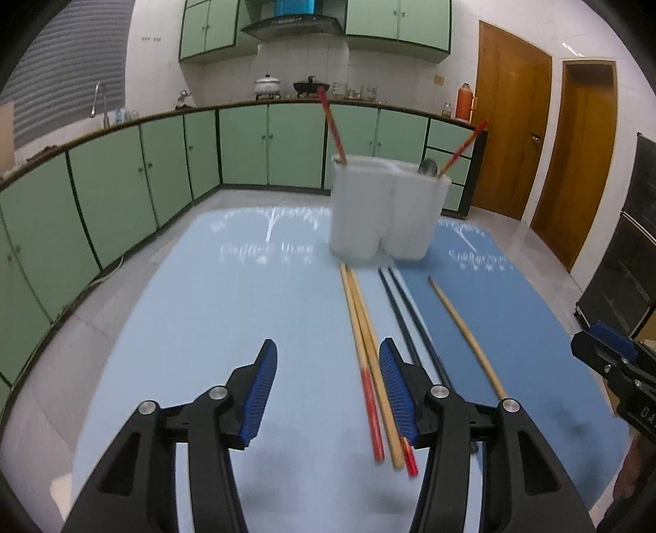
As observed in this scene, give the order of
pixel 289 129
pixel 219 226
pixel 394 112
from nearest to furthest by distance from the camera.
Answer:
1. pixel 219 226
2. pixel 394 112
3. pixel 289 129

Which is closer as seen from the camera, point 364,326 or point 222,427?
point 222,427

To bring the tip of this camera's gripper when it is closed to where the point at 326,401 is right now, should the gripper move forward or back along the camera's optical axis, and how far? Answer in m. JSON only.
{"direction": "forward", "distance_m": 0.047}

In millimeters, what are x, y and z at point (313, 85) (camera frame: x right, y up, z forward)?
(-115, 1527, 1551)

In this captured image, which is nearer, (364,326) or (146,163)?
(364,326)

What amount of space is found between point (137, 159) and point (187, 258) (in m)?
1.296

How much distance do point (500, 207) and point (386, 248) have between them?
2.632 metres

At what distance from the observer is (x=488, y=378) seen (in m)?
0.192

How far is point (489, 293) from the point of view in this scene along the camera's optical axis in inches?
11.59

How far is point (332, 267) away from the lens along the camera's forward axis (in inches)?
12.37

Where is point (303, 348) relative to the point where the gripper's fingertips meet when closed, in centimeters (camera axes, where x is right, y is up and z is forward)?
(-2.1, -2.7, 8.6)

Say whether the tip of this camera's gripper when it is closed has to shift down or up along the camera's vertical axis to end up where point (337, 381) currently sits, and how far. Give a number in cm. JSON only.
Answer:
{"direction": "down", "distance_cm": 4.8}

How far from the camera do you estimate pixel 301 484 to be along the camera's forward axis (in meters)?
0.123

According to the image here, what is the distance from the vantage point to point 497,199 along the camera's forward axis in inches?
83.48

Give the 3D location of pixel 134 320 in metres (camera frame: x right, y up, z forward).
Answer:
(-0.215, -0.046, 0.215)

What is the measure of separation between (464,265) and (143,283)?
131.0 centimetres

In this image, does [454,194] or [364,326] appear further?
[454,194]

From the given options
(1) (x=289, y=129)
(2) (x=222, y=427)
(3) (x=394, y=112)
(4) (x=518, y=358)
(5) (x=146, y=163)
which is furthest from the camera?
(1) (x=289, y=129)

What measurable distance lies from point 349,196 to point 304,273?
0.347 ft

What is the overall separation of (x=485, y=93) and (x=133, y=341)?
2771 mm

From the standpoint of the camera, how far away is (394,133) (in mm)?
1538

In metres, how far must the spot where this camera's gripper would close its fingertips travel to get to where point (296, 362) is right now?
0.086

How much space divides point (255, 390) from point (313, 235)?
302 millimetres

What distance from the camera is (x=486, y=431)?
0.187ft

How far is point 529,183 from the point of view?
189.5 centimetres

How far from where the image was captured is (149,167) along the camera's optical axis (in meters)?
1.107

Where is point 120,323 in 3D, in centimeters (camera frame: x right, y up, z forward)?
(-89.7, -19.3, 79.8)
